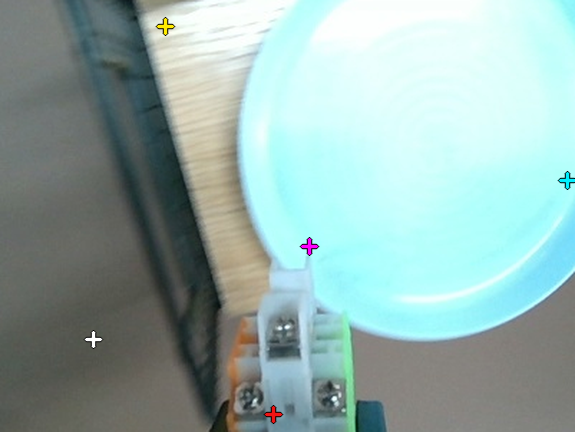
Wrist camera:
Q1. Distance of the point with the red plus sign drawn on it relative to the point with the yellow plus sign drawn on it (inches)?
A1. roughly 6.9 in

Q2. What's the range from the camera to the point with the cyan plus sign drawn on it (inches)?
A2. roughly 10.7 in

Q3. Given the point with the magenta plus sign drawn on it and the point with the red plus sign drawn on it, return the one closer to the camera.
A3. the point with the red plus sign drawn on it

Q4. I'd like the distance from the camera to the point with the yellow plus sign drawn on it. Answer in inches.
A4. roughly 9.4 in

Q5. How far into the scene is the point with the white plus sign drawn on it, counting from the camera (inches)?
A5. roughly 17.2 in

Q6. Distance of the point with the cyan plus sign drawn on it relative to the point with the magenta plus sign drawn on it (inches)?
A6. roughly 5.4 in

